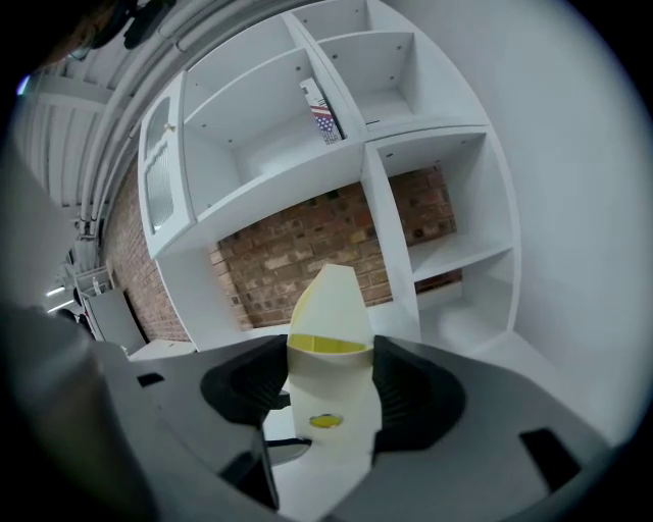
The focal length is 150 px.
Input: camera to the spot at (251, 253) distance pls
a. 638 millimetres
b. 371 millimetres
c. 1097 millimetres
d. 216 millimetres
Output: a. 638 millimetres
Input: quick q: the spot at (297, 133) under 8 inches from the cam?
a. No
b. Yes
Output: a. No
